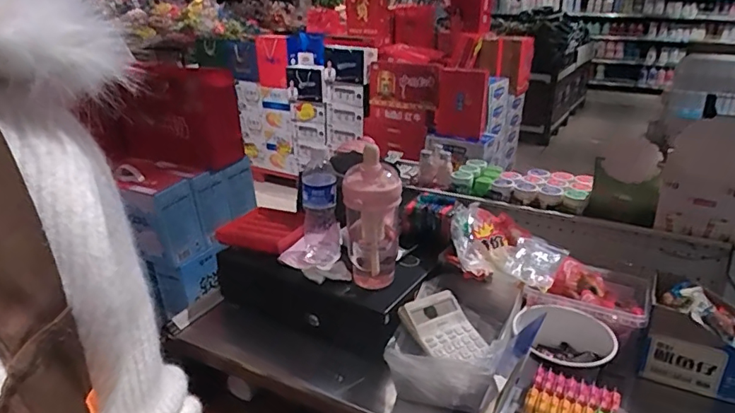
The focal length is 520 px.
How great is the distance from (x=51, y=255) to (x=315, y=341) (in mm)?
794

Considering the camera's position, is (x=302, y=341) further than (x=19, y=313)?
Yes

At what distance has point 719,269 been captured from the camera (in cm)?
106.7

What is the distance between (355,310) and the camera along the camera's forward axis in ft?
2.939

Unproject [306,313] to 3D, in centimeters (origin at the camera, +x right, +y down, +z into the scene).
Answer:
(-11.5, 20.1, 97.1)

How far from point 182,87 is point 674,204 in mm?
1211

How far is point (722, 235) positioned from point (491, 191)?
1.591 feet

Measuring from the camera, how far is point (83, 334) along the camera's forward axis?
237 mm

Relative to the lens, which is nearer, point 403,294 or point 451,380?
point 451,380

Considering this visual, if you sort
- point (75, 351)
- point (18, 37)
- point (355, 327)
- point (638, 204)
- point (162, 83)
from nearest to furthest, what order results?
point (18, 37), point (75, 351), point (355, 327), point (638, 204), point (162, 83)

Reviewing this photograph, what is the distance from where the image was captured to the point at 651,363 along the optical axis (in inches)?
33.85

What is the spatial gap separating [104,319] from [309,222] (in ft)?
2.667

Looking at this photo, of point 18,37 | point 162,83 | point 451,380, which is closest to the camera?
point 18,37

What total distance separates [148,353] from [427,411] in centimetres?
59.3

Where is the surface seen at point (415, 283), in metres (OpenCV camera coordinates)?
(0.090, 0.143, 0.965)

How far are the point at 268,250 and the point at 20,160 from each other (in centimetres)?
86.1

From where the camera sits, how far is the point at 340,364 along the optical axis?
0.942 metres

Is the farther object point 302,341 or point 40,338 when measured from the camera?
point 302,341

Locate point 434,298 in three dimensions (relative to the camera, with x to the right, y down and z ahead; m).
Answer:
(0.116, 0.160, 0.902)

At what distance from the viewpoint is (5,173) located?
0.203 meters

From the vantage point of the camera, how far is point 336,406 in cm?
83.5

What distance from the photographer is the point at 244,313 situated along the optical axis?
107.0cm

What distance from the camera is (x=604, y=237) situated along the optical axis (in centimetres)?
115.8
